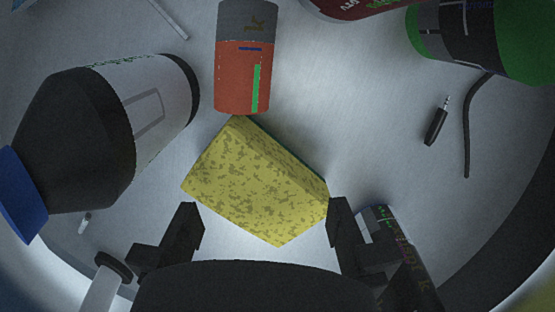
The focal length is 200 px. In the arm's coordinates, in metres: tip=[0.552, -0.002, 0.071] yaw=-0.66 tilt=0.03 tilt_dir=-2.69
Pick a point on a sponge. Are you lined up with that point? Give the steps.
Sponge: pixel (257, 183)
Going straight down, the gripper lands at: (263, 191)
Offset right in the image: about -0.004 m
Offset up in the image: about 0.006 m
Image right, in the arm's axes = (cos(yaw), sin(yaw)) = (cos(-0.66), sin(-0.66)) = (0.790, -0.613)
Image up, in the arm's axes = (-sin(yaw), cos(yaw)) = (0.613, 0.790)
Move = offset right * image right + offset up * image up = -0.004 * (0.790, -0.613) + 0.006 * (0.613, 0.790) = (0.001, 0.007) m
Target = tip + move = (0.552, -0.002) + (0.001, 0.007) = (0.553, 0.005) m
Distance to move = sqrt(0.001^2 + 0.007^2) = 0.007 m
Lined up (within 0.02 m)? 0.007 < 0.02, so yes
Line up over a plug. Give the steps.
Plug: pixel (436, 123)
Going straight down, the gripper lands at: (263, 191)
Offset right in the image: about 0.141 m
Offset up in the image: about 0.032 m
Image right, in the arm's axes = (cos(yaw), sin(yaw)) = (cos(-0.66), sin(-0.66)) = (0.790, -0.613)
Image up, in the arm's axes = (-sin(yaw), cos(yaw)) = (0.613, 0.790)
Move = offset right * image right + offset up * image up = 0.141 * (0.790, -0.613) + 0.032 * (0.613, 0.790) = (0.131, -0.061) m
Target = tip + move = (0.552, -0.002) + (0.131, -0.061) = (0.683, -0.063) m
Distance to move = sqrt(0.131^2 + (-0.061)^2) = 0.145 m
Lined up before the move (within 0.02 m)? 0.145 >= 0.02, so no
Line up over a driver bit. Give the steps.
Driver bit: pixel (170, 19)
Going straight down, the gripper lands at: (263, 191)
Offset right in the image: about -0.057 m
Offset up in the image: about 0.110 m
Image right, in the arm's axes = (cos(yaw), sin(yaw)) = (cos(-0.66), sin(-0.66)) = (0.790, -0.613)
Image up, in the arm's axes = (-sin(yaw), cos(yaw)) = (0.613, 0.790)
Move = offset right * image right + offset up * image up = -0.057 * (0.790, -0.613) + 0.110 * (0.613, 0.790) = (0.022, 0.122) m
Target = tip + move = (0.552, -0.002) + (0.022, 0.122) = (0.574, 0.120) m
Distance to move = sqrt(0.022^2 + 0.122^2) = 0.124 m
Lined up before the move (within 0.02 m)? 0.124 >= 0.02, so no
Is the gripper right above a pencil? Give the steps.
Pencil: pixel (84, 223)
Going straight down, the gripper lands at: (263, 191)
Offset right in the image: about -0.291 m
Offset up in the image: about -0.095 m
Image right, in the arm's axes = (cos(yaw), sin(yaw)) = (cos(-0.66), sin(-0.66)) = (0.790, -0.613)
Image up, in the arm's axes = (-sin(yaw), cos(yaw)) = (0.613, 0.790)
Move = offset right * image right + offset up * image up = -0.291 * (0.790, -0.613) + (-0.095) * (0.613, 0.790) = (-0.288, 0.103) m
Target = tip + move = (0.552, -0.002) + (-0.288, 0.103) = (0.264, 0.101) m
Distance to move = sqrt((-0.288)^2 + 0.103^2) = 0.306 m
Lined up (within 0.02 m)? 0.306 >= 0.02, so no
